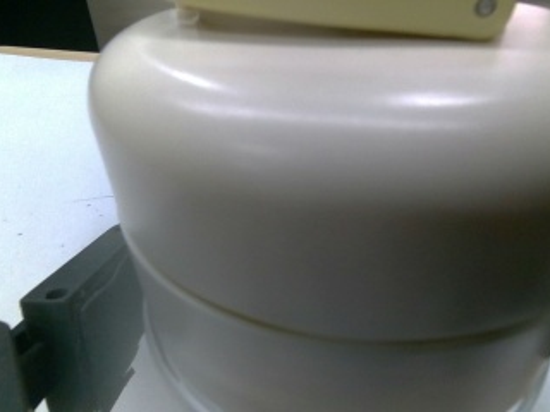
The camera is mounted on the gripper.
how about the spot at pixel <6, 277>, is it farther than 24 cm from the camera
No.
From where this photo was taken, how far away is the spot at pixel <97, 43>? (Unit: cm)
I'd say 134.9 cm.
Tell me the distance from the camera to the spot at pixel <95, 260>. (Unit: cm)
Its depth is about 7.2 cm.
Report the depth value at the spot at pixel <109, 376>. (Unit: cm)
Roughly 6.9 cm.
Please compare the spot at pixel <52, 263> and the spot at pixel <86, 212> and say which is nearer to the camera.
The spot at pixel <52, 263>, I think.
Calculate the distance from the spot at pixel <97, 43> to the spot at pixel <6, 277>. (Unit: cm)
It's about 140.9 cm.
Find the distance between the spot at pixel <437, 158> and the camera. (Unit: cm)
That's 4.7 cm.
